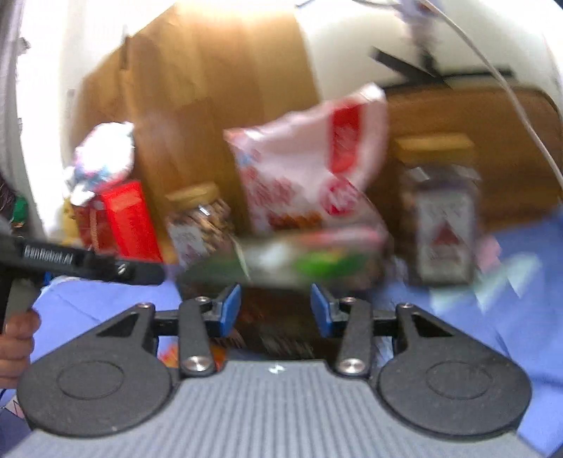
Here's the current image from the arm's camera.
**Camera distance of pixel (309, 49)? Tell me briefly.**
Pixel (309, 49) has a depth from the camera of 31.8 cm.

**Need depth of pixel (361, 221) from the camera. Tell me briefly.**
Pixel (361, 221) sits 28.3 cm from the camera.

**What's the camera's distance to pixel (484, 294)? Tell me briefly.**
Pixel (484, 294) appears at a camera distance of 19.8 cm.

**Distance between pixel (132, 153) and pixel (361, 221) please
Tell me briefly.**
The distance of pixel (132, 153) from pixel (361, 221) is about 48.2 cm.

